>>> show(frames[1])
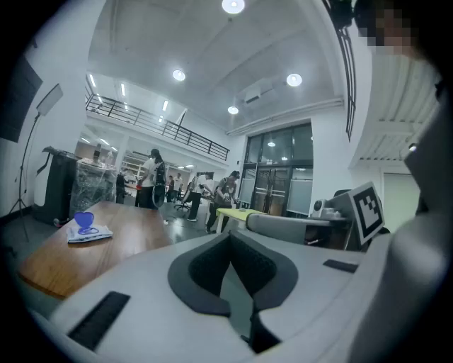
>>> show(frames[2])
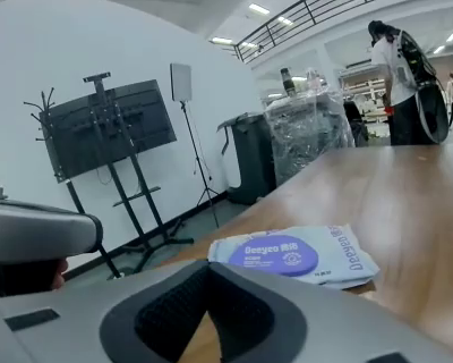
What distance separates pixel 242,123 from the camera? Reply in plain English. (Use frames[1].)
5.78 m, roughly.

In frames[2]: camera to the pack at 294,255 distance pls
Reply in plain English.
Depth: 0.19 m.

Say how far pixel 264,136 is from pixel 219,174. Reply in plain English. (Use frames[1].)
3.52 m or so.

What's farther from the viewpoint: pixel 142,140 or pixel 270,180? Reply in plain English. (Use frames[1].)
Pixel 270,180 is the farther one.

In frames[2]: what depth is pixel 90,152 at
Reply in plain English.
It's 1.20 m away.

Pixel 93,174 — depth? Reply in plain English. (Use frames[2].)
About 1.35 m from the camera.

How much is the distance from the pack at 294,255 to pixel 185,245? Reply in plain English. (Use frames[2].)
Close to 1.51 m.

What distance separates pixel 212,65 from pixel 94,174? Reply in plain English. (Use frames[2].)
That's roughly 2.19 m.

